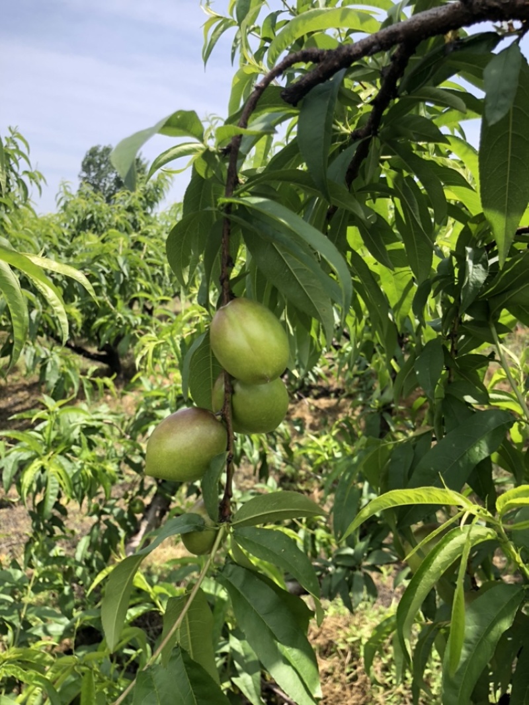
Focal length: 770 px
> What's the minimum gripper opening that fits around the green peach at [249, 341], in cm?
Close to 3.9 cm.
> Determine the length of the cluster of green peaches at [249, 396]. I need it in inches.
Estimated 5.2 in.
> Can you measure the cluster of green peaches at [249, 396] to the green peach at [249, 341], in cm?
That's roughly 3.9 cm.
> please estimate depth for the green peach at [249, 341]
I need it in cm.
Approximately 41.4 cm.
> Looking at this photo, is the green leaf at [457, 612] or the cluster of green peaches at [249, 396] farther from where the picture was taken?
That would be the cluster of green peaches.
